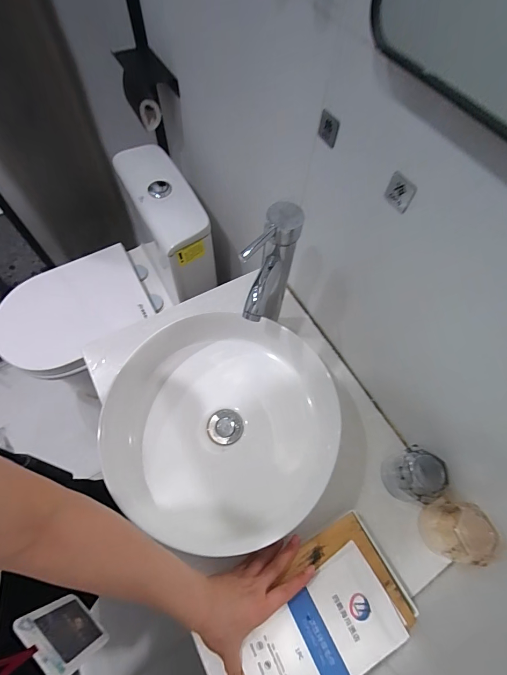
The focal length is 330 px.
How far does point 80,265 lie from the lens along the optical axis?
3.564 feet

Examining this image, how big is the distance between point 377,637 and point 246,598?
0.590ft

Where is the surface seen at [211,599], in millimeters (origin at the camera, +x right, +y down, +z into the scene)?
(-47, 294, 369)

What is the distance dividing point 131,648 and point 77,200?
1399 mm

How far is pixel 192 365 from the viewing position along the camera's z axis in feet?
2.028

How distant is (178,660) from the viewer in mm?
911

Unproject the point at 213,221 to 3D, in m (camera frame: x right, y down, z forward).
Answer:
(-0.129, -0.374, 1.060)

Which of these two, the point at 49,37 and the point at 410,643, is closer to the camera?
the point at 410,643

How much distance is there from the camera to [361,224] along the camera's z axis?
1.745 feet

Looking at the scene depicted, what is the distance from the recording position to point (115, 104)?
39.78 inches

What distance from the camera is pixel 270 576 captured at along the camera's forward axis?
0.440 metres

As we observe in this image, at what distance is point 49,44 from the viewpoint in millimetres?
777

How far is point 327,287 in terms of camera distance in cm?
63.6

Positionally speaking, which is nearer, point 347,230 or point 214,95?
point 347,230

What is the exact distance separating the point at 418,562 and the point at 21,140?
1.414m

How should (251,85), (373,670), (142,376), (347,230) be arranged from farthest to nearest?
(251,85) > (142,376) > (347,230) > (373,670)

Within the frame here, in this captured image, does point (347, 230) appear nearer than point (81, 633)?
No

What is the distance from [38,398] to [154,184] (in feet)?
3.451

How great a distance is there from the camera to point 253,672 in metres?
0.406

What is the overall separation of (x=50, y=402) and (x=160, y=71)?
125.6cm

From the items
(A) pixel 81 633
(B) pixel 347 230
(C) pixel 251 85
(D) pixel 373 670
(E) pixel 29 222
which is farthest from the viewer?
(E) pixel 29 222

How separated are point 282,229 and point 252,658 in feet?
1.792

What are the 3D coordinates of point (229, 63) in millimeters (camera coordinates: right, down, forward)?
(-50, -557, 669)
